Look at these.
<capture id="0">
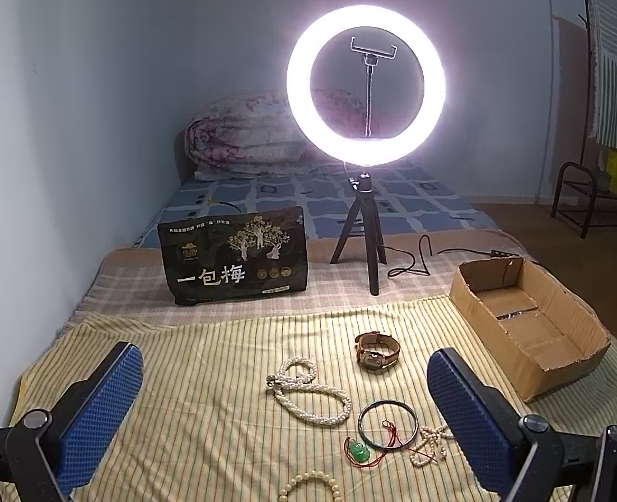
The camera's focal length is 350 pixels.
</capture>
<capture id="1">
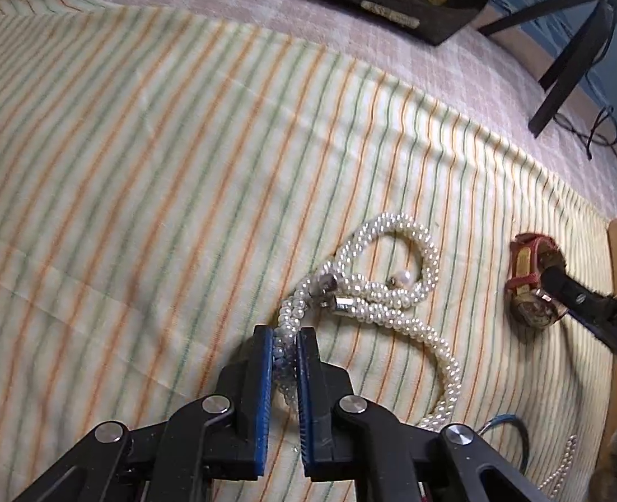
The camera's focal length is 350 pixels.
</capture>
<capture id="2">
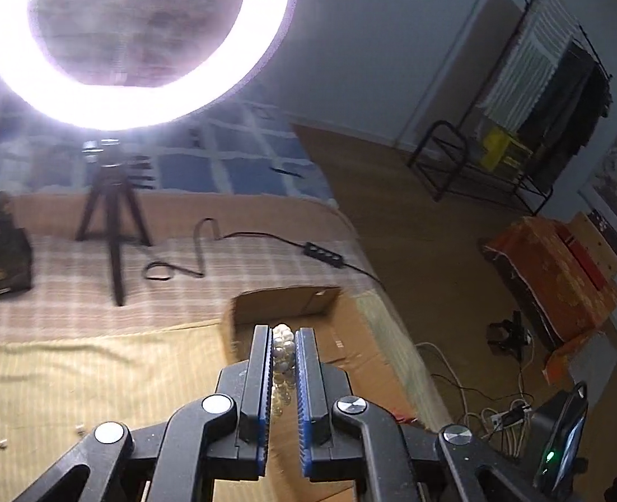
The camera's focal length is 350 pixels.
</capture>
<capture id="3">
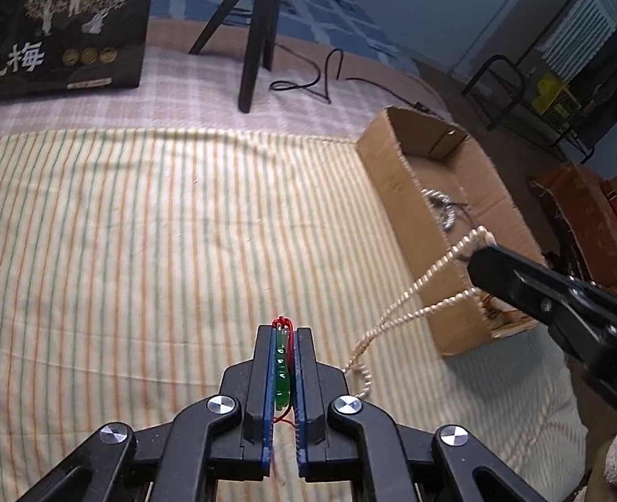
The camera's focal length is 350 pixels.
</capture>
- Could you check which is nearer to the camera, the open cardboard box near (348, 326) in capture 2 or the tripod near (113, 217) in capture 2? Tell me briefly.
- The tripod is nearer the lens.
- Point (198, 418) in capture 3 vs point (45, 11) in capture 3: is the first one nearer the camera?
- Yes
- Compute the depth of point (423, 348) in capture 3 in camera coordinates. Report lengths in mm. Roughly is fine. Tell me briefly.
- That's 289 millimeters.
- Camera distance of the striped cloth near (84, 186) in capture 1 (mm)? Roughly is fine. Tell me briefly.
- Its depth is about 117 millimeters.
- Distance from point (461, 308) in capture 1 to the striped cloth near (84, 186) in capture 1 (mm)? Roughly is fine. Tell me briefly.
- I'd say 188 millimeters.
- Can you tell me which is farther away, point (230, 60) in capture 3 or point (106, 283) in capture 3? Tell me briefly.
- Looks like point (230, 60) in capture 3.
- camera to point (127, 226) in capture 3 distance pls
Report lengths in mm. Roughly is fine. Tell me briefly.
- Depth: 230 millimeters.
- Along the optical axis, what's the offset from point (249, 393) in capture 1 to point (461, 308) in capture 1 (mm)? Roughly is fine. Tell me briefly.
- Around 90 millimeters deeper.
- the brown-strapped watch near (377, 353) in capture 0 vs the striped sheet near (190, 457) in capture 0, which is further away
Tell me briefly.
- I'd go with the brown-strapped watch.
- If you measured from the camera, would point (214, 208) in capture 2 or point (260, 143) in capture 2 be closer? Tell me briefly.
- Point (214, 208) in capture 2 is closer.
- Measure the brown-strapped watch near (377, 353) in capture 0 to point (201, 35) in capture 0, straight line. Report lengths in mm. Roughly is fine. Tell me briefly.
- About 1708 millimeters.
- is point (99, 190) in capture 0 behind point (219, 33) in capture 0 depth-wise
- No
